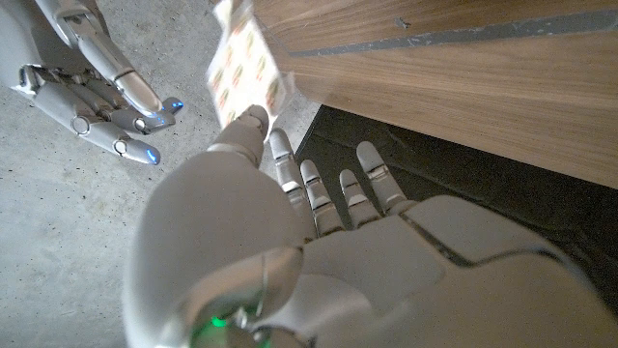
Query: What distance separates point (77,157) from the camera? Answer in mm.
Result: 671
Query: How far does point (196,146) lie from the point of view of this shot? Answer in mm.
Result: 816
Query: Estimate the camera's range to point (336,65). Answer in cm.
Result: 50.3
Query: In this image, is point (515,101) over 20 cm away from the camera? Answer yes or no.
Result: yes
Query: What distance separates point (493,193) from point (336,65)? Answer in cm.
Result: 40.2
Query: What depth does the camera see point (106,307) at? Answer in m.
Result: 0.871
